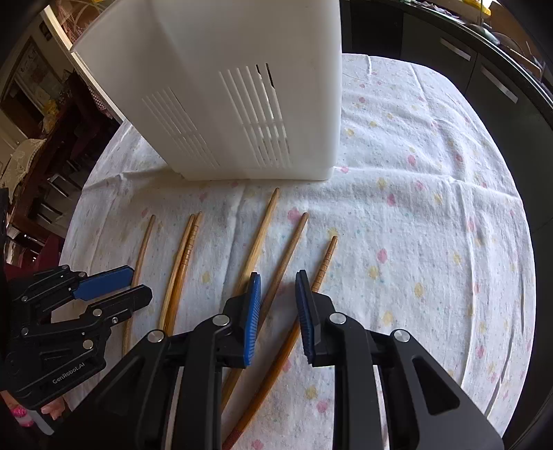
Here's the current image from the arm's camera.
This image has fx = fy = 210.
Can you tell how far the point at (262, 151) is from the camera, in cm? 12.9
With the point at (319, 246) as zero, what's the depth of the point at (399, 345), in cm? -7.3
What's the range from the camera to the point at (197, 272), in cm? 14.3
